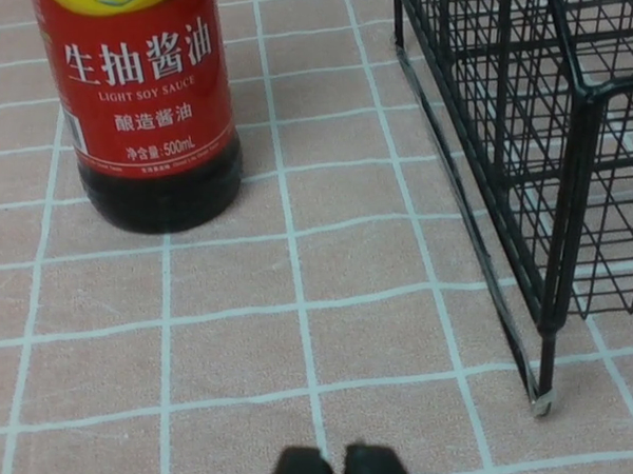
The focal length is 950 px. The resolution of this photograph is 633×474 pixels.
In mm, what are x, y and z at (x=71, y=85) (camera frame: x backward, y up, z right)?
(-346, 54, -88)

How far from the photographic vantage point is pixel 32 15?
0.534 metres

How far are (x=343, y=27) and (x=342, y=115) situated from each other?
0.083m

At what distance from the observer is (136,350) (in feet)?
1.114

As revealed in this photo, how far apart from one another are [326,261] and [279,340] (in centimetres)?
4.5

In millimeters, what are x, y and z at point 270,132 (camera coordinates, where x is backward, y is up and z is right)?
(-441, 48, -21)

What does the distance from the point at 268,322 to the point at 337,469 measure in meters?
0.076

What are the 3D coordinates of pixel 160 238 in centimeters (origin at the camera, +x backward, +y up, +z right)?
(-38.6, -0.1, -6.3)

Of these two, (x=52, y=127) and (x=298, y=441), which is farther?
(x=52, y=127)

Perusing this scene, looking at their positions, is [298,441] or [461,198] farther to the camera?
[461,198]

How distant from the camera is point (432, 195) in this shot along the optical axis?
1.311 ft

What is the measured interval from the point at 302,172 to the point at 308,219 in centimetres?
3.3

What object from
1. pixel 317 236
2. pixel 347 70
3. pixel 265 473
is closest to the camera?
pixel 265 473

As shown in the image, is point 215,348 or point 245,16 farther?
point 245,16

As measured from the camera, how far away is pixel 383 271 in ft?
1.199

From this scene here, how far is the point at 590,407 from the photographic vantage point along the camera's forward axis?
1.017 feet

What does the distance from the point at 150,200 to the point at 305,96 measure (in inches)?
4.67

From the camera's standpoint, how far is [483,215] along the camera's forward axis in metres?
0.386

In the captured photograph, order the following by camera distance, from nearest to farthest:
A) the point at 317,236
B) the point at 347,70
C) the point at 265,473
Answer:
the point at 265,473 → the point at 317,236 → the point at 347,70

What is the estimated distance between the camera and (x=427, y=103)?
450 mm

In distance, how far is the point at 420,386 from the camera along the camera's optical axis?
1.051 feet

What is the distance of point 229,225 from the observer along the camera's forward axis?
391 mm

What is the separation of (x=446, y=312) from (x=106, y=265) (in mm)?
134
